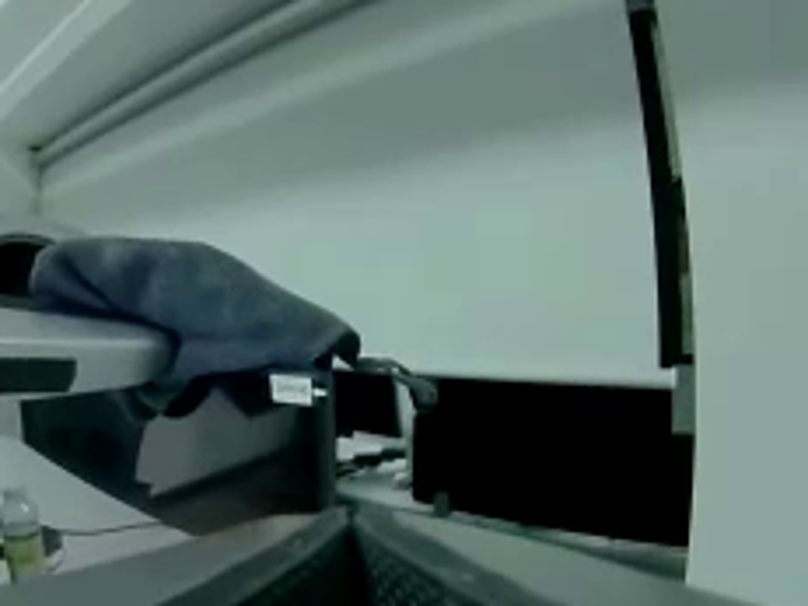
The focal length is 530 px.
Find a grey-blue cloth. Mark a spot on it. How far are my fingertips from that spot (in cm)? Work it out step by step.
Where the fingertips would meet: pixel (331, 494), depth ≈ 10.7 cm
Grey-blue cloth: pixel (229, 317), depth ≈ 21.1 cm
Forward = object depth - fingertip depth = 21.1 - 10.7 = 10.4 cm
Right of the fingertips ≈ -4.8 cm
Down from the fingertips ≈ -2.4 cm
Total distance = √(forward² + right² + down²) = √(10.4² + (-4.8)² + (-2.4)²) = 11.7 cm
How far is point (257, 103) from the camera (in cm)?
91.3
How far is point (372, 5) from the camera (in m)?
0.769
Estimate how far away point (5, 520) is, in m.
0.650
